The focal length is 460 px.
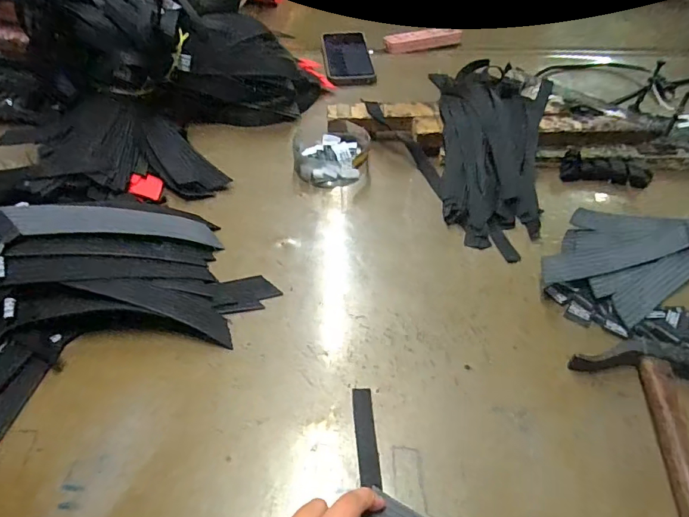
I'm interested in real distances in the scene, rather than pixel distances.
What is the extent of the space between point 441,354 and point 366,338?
0.234ft

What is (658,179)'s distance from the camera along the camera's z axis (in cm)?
59.2

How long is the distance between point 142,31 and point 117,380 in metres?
0.403

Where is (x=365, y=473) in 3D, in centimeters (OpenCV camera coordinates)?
(1.6, 16.7, 35.5)

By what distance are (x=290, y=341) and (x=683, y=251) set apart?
43.0 cm

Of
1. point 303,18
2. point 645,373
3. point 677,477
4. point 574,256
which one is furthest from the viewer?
point 303,18

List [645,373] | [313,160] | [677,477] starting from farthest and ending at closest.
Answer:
1. [313,160]
2. [645,373]
3. [677,477]

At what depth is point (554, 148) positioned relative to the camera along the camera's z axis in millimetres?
604

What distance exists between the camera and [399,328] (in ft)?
1.448

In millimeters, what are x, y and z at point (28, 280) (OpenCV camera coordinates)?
(-292, 21, 423)

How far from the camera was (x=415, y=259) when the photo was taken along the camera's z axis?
49.9 cm

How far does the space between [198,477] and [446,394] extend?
21.3 cm

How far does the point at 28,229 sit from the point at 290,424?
0.308 metres

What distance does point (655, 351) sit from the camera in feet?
1.321

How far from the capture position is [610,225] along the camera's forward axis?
51.0 centimetres

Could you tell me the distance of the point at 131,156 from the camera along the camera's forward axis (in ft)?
1.874

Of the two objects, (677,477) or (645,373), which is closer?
(677,477)

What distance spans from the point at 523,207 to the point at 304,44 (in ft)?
2.460

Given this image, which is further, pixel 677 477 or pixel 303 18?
pixel 303 18

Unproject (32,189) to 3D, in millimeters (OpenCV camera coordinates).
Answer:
(-323, -71, 474)

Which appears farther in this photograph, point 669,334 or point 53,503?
point 669,334

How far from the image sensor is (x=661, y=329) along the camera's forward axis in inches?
17.26

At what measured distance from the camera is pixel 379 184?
1.935ft
